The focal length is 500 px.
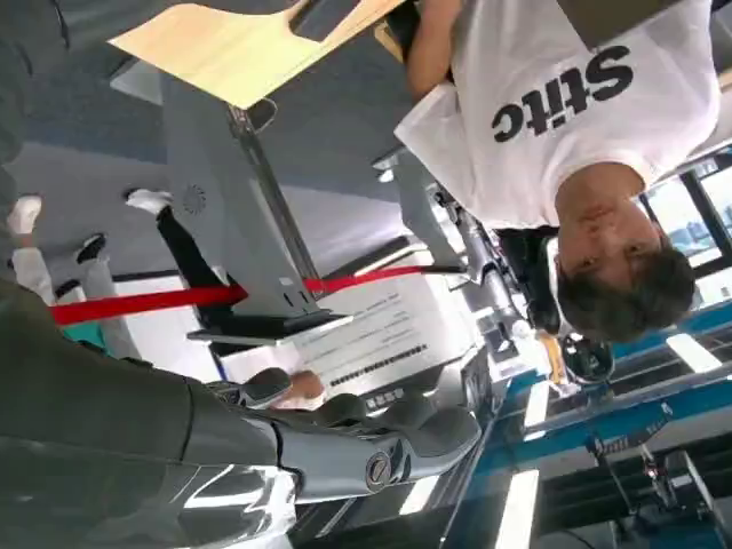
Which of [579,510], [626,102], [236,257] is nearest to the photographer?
[626,102]

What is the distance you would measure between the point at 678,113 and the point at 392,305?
7150 mm

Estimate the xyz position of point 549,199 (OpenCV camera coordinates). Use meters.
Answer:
(0.334, -0.137, 0.917)

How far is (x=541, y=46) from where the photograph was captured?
0.86 meters

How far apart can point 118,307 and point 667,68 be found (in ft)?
3.90

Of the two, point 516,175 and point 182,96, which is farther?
point 182,96

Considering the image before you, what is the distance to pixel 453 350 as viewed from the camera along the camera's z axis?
7710 millimetres

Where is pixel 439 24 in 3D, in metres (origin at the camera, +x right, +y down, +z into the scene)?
(0.123, -0.422, 0.839)

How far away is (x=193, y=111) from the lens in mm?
1547

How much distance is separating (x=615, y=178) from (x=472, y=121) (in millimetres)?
283

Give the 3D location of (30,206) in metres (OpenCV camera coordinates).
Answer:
(-1.429, -0.290, 2.038)

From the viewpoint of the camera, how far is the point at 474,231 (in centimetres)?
208.3

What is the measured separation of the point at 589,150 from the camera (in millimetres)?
854

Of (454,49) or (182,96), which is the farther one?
(182,96)

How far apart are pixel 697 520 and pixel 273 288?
1.85 meters

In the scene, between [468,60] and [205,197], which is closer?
[468,60]

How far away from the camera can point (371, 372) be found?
796.5 cm

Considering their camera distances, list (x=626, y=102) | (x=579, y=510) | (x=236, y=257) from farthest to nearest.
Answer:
1. (x=579, y=510)
2. (x=236, y=257)
3. (x=626, y=102)

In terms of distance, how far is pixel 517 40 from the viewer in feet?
2.89

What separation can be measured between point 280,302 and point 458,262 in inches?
92.11

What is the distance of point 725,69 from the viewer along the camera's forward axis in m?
2.36

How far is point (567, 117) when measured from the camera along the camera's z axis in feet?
2.84

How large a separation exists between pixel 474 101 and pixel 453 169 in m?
0.14
